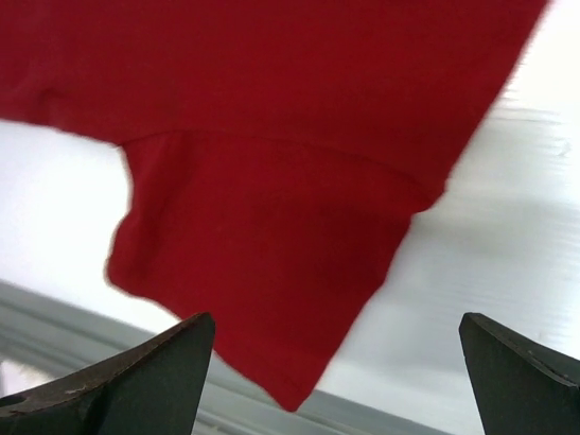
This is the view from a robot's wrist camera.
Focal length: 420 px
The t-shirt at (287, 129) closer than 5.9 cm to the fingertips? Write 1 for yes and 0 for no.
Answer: 0
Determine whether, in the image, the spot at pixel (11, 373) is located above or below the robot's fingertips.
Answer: below
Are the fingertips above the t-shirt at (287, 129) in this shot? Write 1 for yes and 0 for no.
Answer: 0
